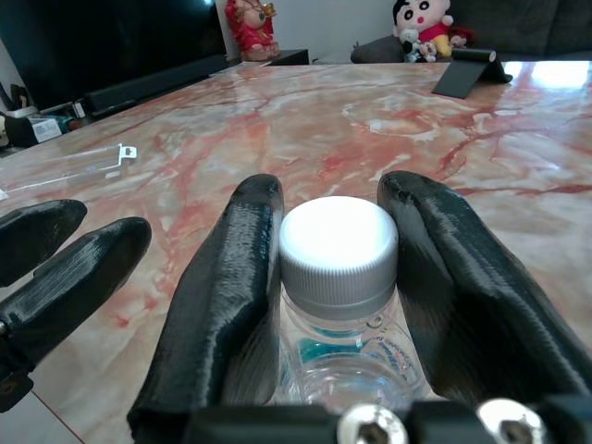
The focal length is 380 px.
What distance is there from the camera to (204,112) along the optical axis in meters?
0.77

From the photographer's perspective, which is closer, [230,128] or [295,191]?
[295,191]

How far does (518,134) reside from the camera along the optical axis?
46.4 centimetres

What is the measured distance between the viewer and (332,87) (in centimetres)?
77.8

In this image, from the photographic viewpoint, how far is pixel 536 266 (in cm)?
27.3

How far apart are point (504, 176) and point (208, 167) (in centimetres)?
35.7

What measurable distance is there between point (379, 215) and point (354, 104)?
611 mm

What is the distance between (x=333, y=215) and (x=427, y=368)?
38mm

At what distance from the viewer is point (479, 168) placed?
0.41 meters

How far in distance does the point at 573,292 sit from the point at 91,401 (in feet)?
1.04

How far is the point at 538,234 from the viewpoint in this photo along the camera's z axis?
0.30 meters

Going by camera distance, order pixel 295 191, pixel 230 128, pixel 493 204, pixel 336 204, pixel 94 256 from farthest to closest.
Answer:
1. pixel 230 128
2. pixel 295 191
3. pixel 493 204
4. pixel 94 256
5. pixel 336 204

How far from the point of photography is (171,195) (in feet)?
1.50

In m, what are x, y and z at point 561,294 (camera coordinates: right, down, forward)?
(0.179, 0.052, 0.249)

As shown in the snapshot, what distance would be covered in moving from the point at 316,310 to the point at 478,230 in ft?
0.12

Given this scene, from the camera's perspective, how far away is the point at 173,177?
1.655 ft

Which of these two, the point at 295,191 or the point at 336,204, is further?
the point at 295,191

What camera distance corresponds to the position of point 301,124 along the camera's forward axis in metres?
0.61

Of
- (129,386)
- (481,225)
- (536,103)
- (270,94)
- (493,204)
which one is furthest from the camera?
(270,94)

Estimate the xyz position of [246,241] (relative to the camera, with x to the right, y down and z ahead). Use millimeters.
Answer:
(-9, 5, 70)

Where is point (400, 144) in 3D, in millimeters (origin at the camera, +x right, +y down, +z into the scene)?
(138, -93, 485)

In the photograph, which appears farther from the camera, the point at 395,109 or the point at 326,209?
the point at 395,109
